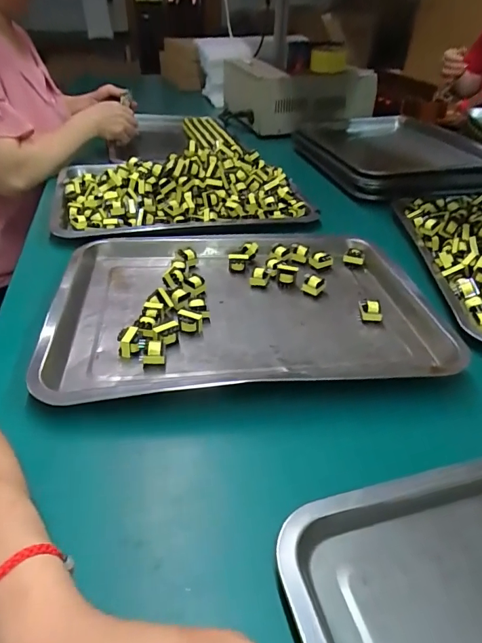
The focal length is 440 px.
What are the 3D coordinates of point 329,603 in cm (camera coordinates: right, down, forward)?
(4.9, 15.7, 24.5)

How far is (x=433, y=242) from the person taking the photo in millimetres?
606

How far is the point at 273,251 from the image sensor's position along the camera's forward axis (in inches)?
22.07

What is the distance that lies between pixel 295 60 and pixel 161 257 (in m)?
0.740

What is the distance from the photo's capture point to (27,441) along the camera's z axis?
0.338 metres

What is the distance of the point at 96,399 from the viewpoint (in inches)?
13.32

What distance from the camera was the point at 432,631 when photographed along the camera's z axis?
250 mm

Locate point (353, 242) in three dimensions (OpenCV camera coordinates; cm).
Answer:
(15.1, -10.6, 58.7)

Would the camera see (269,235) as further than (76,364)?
Yes

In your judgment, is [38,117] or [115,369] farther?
[38,117]

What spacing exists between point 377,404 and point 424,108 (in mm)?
1037

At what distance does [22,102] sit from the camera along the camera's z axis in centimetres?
79.5

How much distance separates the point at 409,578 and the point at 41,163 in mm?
791

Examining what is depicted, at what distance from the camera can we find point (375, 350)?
42.4 centimetres

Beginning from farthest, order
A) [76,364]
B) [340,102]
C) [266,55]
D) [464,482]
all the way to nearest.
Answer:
1. [266,55]
2. [340,102]
3. [76,364]
4. [464,482]

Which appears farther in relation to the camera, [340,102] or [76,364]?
[340,102]

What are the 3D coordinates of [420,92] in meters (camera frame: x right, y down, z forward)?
(0.463, -0.590, 1.131)

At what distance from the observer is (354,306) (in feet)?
1.617

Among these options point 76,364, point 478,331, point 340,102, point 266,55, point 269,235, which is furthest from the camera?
point 266,55

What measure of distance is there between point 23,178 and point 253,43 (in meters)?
0.896

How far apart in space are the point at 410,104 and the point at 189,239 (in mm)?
872

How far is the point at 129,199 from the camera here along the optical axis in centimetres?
61.9

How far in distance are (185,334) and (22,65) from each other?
0.710m
